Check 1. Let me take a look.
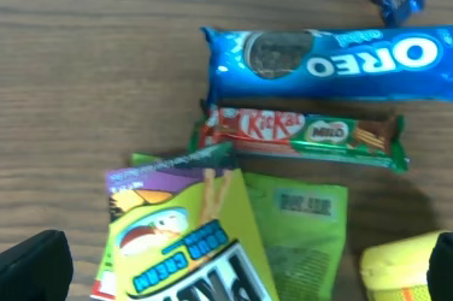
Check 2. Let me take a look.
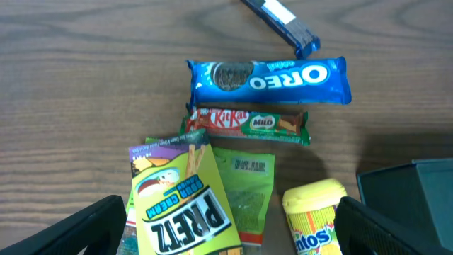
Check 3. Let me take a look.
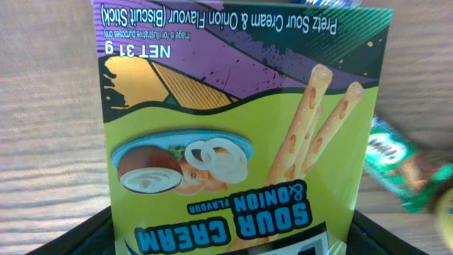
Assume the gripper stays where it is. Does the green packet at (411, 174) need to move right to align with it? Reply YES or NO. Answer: NO
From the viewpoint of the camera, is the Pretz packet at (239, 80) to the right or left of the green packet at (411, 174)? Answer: left
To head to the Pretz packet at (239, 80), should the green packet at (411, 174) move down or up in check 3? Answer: up
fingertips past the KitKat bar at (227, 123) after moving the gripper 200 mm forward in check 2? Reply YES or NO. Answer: YES
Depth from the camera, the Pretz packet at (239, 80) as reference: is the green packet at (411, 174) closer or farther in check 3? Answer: farther
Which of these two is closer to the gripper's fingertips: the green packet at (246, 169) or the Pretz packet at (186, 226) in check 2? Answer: Pretz packet
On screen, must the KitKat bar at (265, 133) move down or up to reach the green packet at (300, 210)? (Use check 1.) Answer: down
